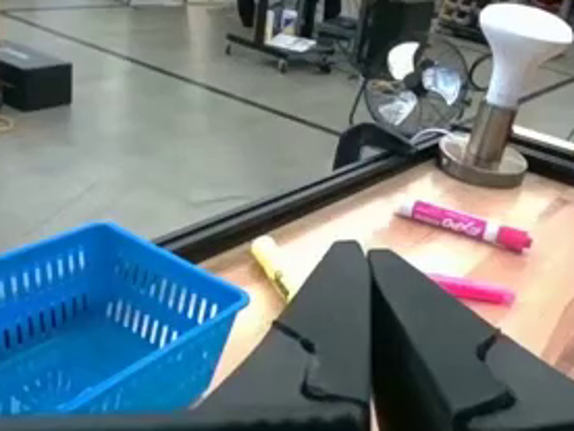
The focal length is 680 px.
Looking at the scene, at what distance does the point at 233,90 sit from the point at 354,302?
111.45 inches

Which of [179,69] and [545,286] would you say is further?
[179,69]

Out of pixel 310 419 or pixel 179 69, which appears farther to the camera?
pixel 179 69

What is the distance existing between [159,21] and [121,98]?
114.8 centimetres

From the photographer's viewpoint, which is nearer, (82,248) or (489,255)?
(82,248)

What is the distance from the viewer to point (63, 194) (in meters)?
2.033

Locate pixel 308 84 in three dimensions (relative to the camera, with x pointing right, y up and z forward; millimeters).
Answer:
(100, 594, 3006)

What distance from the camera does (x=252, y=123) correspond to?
258.1cm

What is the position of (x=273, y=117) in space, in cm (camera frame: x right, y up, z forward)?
(-5.2, 38.8, 263.7)

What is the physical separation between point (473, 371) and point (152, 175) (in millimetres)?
2148

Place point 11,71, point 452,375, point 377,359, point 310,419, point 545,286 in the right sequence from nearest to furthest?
point 310,419 → point 452,375 → point 377,359 → point 545,286 → point 11,71

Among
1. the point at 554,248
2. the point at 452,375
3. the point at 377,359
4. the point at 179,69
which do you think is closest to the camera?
the point at 452,375

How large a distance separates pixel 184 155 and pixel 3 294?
6.558 feet

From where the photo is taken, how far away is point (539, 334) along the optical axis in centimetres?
35.8

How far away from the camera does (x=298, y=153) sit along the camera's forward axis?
2.386m

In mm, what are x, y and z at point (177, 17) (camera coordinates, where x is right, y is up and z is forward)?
(-622, 1131, 3790)

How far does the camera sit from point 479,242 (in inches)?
17.04

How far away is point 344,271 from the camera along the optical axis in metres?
0.096

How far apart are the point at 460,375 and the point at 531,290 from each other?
1.144 ft

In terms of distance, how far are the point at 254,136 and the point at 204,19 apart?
1.612 meters

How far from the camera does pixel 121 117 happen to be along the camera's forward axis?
99.73 inches

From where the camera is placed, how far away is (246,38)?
3547mm

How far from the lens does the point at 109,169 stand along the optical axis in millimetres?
2190
